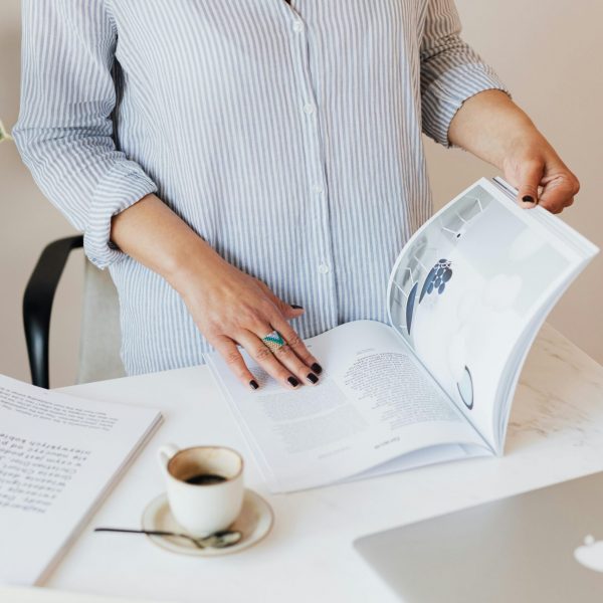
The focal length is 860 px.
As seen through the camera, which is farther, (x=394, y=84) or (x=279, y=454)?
(x=394, y=84)

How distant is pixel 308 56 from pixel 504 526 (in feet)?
2.26

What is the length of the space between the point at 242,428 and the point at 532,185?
47 cm

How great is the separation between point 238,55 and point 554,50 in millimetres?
1296

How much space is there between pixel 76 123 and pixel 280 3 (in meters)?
0.36

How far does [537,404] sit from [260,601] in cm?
49

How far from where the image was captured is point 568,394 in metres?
1.13

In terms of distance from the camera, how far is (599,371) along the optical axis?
1.19m

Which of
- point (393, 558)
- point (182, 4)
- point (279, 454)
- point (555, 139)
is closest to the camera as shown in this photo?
point (393, 558)

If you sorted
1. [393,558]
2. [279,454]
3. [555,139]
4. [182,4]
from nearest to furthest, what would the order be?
1. [393,558]
2. [279,454]
3. [182,4]
4. [555,139]

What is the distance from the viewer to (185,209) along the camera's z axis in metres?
1.28

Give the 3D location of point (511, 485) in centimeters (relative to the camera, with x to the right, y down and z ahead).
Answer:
(23, 20, 95)

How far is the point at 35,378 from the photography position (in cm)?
148

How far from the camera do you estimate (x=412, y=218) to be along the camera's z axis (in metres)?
1.36

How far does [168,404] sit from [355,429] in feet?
0.82

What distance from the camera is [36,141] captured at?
131cm

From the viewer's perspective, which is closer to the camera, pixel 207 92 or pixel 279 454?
pixel 279 454

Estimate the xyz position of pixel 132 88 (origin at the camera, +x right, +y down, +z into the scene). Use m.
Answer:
(-0.25, -0.32, 1.29)

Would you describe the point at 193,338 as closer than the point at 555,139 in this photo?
Yes

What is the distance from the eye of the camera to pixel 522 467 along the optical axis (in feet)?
3.21

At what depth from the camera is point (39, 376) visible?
147cm

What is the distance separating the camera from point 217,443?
3.32 feet

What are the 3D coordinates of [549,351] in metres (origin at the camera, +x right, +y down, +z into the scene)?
(0.36, 0.07, 1.25)
